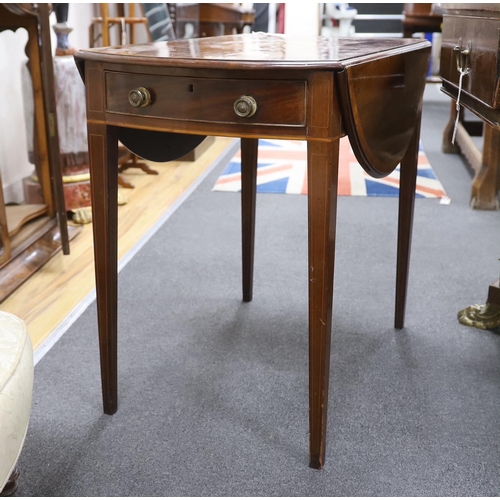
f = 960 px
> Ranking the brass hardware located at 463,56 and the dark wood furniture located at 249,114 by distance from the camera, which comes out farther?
The brass hardware, it's more distant.
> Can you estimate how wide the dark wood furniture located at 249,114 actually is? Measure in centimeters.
Best guess: 63 cm.
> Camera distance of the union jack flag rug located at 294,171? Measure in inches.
I'd say 179 in.
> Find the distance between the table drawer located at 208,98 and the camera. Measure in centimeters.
That's 183 cm.
